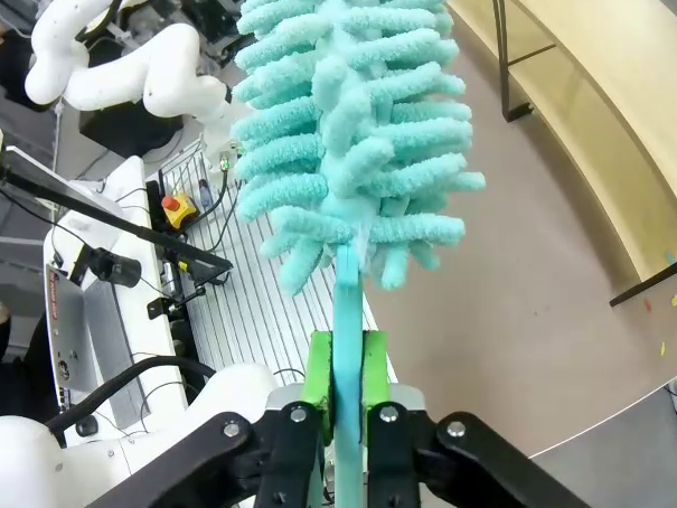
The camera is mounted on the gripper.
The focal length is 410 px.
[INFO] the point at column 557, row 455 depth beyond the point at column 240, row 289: 0.203 m
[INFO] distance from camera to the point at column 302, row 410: 0.105 m
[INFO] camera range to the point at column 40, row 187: 0.465 m
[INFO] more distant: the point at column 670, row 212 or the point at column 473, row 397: The point at column 473, row 397
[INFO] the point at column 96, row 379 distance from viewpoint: 0.970 m
